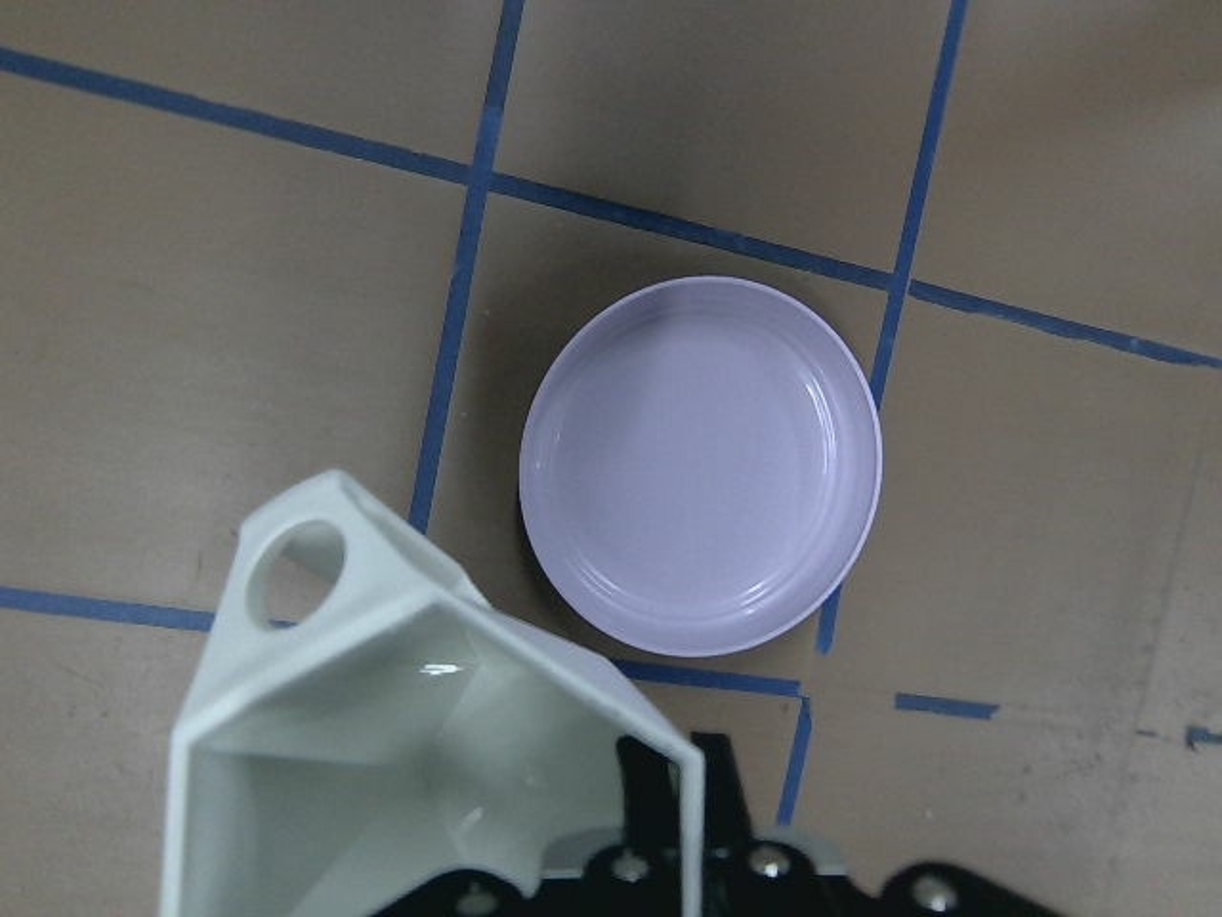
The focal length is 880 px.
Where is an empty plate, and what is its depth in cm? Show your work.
Position in the image: (703, 465)
Opposite edges: (701, 277), (701, 656)
Apparent size = 656 - 277 = 379 px
True size ~ 20.0 cm
Depth = focal length * true size / apparent size = 880 * 20.0 / 379 = 46.4 cm
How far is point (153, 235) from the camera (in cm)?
40.7
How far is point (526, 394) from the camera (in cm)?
45.6
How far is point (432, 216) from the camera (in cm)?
43.5
